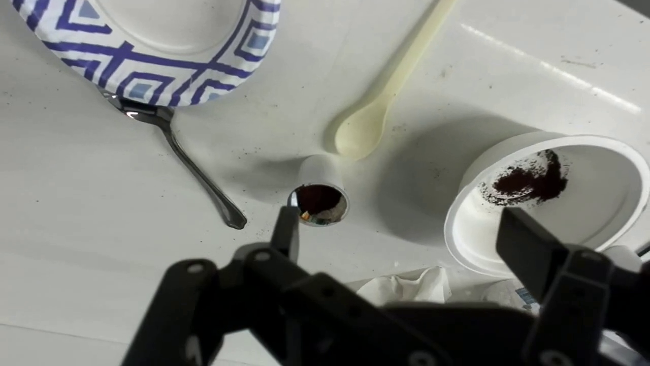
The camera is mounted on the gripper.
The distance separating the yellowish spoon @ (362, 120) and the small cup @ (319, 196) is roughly 7 centimeters.
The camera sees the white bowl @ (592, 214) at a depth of 33 centimeters.
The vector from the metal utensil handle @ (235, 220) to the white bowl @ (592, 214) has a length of 32 centimeters.
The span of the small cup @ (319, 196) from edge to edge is 4 centimeters.
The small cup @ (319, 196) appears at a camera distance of 31 centimeters.
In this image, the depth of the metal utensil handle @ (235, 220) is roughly 37 centimeters.
